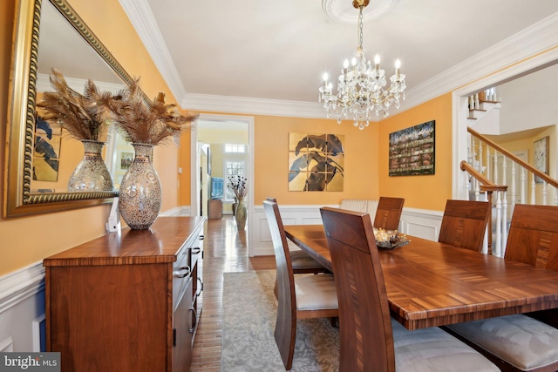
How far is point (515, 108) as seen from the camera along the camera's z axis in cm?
415

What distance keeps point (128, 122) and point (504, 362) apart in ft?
6.73

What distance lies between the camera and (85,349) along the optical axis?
0.88 meters

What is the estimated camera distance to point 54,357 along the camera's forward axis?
838 mm

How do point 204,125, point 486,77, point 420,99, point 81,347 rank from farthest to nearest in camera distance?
1. point 204,125
2. point 420,99
3. point 486,77
4. point 81,347

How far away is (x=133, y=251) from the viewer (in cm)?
97

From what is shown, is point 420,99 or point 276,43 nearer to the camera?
point 276,43

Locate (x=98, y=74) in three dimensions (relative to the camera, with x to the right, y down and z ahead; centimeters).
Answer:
(-93, -58, 131)

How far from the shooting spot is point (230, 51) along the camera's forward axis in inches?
104

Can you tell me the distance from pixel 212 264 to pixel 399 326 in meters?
3.05

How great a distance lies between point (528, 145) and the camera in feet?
14.8

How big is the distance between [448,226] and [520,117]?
11.9 feet

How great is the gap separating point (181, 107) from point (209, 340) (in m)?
3.26

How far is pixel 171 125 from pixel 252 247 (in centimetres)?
305

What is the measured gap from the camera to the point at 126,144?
1621 mm

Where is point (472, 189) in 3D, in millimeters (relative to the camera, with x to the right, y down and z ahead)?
(2439, 44, 3178)

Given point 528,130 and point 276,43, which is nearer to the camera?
point 276,43

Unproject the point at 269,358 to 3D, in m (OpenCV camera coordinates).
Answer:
(-0.06, 1.16, 1.69)

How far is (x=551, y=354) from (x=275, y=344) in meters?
1.48

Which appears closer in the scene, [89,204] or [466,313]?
[466,313]

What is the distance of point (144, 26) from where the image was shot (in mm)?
2027

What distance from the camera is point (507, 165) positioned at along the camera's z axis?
4410 millimetres

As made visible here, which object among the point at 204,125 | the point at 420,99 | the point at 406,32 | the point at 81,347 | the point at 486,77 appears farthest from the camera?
the point at 204,125
